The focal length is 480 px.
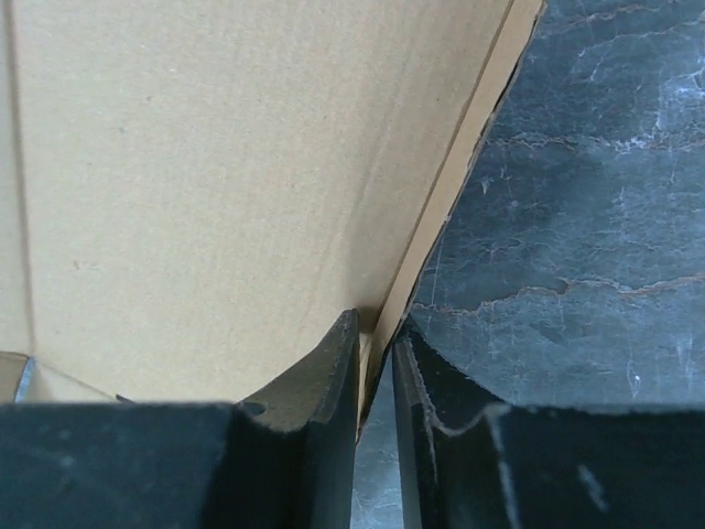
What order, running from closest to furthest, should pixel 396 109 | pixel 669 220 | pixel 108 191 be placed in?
pixel 669 220 < pixel 396 109 < pixel 108 191

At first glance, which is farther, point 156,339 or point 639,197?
point 156,339

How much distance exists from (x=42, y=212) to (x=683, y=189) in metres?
0.26

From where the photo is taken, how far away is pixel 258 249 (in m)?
0.20

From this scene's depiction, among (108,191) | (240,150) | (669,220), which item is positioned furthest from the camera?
(108,191)

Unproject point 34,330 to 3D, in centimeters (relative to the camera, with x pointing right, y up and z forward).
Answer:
(-15.4, -3.2, 23.9)

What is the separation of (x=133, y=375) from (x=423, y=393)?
0.617 feet

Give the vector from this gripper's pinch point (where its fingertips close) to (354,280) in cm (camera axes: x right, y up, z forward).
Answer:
(-0.6, 1.1, 3.6)

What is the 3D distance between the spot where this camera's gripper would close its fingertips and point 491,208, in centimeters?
5.7

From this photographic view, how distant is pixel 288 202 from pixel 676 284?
13.9 centimetres

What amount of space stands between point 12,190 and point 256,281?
0.12m

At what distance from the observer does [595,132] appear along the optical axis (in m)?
0.15

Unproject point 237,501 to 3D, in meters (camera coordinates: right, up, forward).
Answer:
(-0.009, -0.018, 0.037)

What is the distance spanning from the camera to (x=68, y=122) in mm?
207

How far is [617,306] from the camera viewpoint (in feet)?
0.49

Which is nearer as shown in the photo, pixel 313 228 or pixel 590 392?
pixel 590 392

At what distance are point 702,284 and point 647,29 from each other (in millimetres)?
81

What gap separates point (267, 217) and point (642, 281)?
0.14 m

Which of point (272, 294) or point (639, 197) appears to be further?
point (272, 294)

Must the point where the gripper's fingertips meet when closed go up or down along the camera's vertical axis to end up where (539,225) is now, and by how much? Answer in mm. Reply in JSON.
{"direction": "up", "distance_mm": 30}

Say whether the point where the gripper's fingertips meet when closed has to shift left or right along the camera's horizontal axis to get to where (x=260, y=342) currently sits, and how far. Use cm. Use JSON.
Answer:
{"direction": "left", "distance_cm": 4.6}

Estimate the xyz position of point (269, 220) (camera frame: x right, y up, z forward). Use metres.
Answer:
(-0.033, 0.017, 0.194)

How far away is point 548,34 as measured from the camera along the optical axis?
0.15m

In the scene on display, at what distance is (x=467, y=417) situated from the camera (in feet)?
0.23

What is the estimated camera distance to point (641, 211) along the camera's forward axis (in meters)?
0.15

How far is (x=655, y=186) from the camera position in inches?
5.67

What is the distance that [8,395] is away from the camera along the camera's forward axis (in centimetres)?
23.1
